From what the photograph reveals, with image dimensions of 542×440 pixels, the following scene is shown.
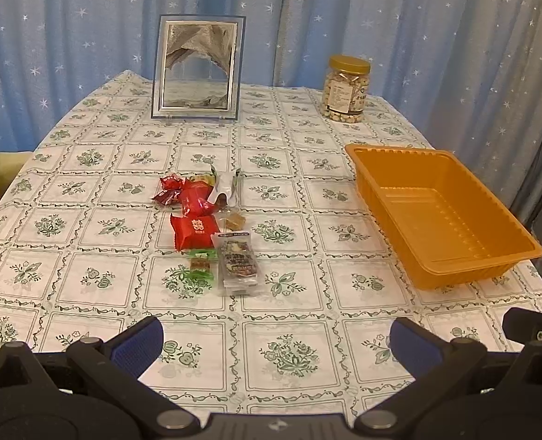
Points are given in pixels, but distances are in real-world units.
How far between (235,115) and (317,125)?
0.568 ft

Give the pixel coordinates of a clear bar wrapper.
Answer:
(236, 263)

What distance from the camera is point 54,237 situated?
38.4 cm

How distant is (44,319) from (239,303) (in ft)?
0.69

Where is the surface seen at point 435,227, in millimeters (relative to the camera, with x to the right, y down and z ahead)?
(249, 10, 487)

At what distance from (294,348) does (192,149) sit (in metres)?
0.39

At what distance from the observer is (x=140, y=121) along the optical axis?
0.65 meters

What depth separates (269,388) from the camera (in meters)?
0.28

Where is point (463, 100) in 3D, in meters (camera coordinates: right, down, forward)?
(0.628, -0.398, 0.971)

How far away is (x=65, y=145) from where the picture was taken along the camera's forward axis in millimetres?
558

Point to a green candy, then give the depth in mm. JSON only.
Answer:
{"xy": [200, 263], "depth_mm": 367}

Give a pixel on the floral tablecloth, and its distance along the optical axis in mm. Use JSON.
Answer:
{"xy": [286, 360], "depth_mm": 299}

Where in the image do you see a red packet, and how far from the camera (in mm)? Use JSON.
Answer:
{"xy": [193, 231], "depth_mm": 388}

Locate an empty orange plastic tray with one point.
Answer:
[463,262]

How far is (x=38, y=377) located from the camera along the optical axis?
65 mm

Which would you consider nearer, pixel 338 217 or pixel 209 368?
pixel 209 368

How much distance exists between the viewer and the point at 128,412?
0.06 m

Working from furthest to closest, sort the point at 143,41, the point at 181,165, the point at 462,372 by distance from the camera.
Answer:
the point at 143,41, the point at 181,165, the point at 462,372

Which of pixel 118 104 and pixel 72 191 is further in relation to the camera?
pixel 118 104

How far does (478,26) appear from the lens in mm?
824

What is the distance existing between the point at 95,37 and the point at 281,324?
940 millimetres

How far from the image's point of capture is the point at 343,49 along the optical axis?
3.018 feet
